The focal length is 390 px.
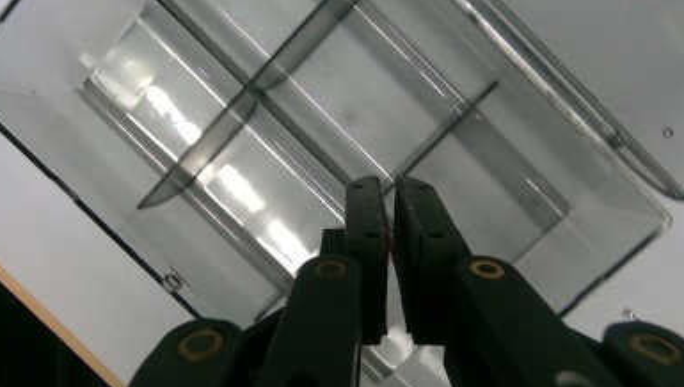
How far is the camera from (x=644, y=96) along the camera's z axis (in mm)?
144

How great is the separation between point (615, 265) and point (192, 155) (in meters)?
0.179

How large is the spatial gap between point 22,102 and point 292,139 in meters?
0.116

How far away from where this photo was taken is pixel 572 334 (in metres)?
0.053

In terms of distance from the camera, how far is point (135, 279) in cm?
17.2

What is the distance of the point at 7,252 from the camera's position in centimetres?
17.6

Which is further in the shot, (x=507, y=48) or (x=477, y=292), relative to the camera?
(x=507, y=48)

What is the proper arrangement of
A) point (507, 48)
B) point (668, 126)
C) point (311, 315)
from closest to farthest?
1. point (311, 315)
2. point (507, 48)
3. point (668, 126)

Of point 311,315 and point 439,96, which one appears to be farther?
point 439,96

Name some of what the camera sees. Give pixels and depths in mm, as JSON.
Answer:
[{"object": "tray", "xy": [272, 134], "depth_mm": 158}]

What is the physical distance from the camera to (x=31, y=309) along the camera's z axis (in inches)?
7.04

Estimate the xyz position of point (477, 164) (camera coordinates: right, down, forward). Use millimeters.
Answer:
(54, -12, 152)

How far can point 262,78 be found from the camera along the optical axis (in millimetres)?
155

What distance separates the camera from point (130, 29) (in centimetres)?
15.8

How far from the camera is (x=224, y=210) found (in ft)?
0.538

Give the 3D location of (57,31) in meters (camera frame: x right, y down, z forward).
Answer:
(-0.116, -0.067, 0.161)

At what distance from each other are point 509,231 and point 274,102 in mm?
108

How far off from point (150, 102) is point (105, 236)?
62mm
